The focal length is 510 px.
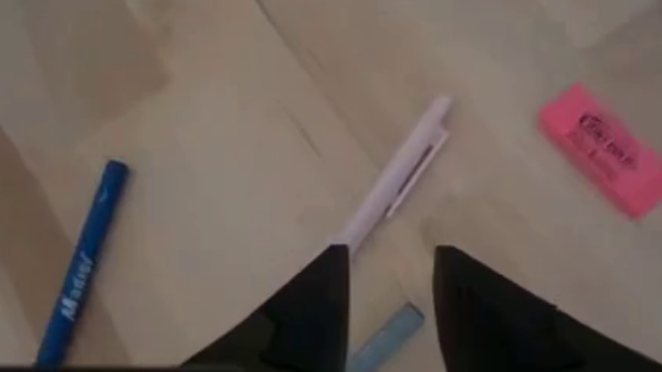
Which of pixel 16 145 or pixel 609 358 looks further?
pixel 16 145

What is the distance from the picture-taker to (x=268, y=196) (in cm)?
19.3

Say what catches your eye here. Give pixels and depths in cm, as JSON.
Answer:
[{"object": "slim pale-pink pen", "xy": [394, 191], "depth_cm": 18.7}]

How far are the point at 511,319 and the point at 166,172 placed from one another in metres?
0.160

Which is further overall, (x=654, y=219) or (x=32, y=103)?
(x=32, y=103)

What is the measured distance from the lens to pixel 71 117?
0.696 ft

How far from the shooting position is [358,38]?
20.4 centimetres

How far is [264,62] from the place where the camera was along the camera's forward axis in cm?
20.7

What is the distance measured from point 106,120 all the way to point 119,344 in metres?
0.088

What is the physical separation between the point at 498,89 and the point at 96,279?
168 mm

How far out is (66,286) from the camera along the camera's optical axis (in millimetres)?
188

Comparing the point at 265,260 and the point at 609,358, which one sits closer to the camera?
the point at 609,358

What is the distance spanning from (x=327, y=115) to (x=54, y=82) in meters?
0.117

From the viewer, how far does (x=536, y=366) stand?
6.1 cm

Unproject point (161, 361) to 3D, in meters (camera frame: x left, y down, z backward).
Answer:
(0.060, 0.062, -0.184)

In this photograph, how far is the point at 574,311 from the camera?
0.169 m

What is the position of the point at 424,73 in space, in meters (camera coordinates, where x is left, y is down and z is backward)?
(-0.037, -0.044, -0.197)

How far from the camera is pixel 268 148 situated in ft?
0.648
